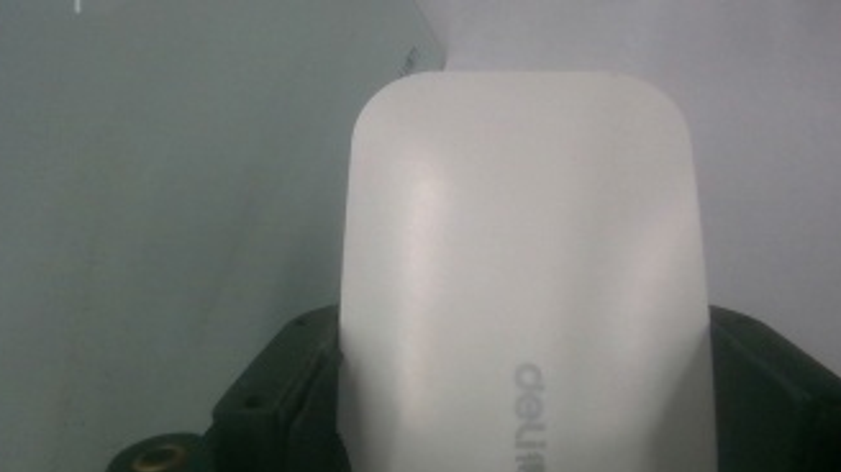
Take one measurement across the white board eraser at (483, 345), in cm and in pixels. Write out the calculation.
Physical span ≈ 5.7 cm
Edges: (342, 345), (706, 345)
Apparent span = 706 − 342 = 364 px
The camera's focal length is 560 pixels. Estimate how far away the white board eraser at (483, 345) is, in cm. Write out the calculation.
Depth = focal length × physical span / apparent span = 560 × 5.7 / 364 = 8.8 cm
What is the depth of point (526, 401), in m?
0.083
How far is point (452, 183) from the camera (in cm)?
8.8
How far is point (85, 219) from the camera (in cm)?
10.8
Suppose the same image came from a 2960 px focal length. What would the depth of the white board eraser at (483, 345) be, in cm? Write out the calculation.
Depth = focal length × physical span / apparent span = 2960 × 5.7 / 364 = 46.4 cm
